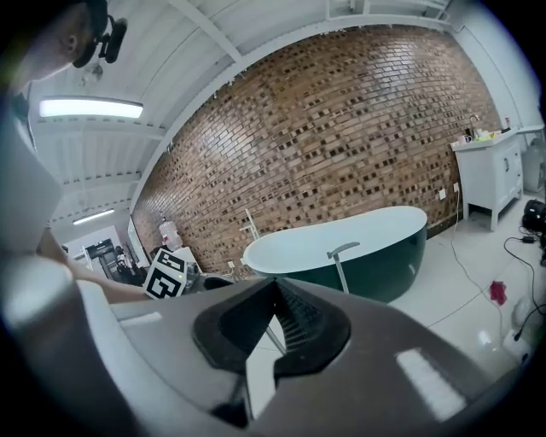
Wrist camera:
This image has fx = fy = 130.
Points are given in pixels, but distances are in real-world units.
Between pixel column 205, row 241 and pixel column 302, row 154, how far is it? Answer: 1.72 m.
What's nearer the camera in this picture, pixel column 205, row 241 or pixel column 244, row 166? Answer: Pixel column 244, row 166.
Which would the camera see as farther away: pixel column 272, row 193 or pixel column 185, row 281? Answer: Pixel column 272, row 193.
